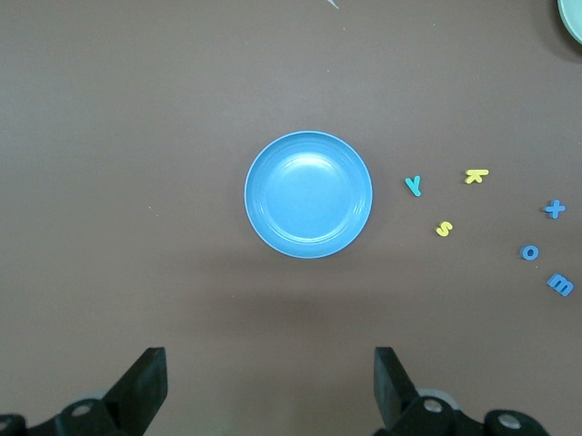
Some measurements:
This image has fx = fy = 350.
Give the depth of pixel (303, 23) relative to the camera. In inches, please. Return JSON.
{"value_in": 20.8}
How far does pixel (208, 48) lie from the point of view of this shot (inches)? Return JSON.
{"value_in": 21.2}
How much distance separates the camera from the blue plate seen at (308, 194) (inches)? Return JSON.
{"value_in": 22.2}
Tell me the distance from the viewpoint to pixel (245, 106). In inches, please. Return JSON.
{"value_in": 21.6}
Distance of pixel (146, 189) from the lens (inches)? Return JSON.
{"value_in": 22.6}
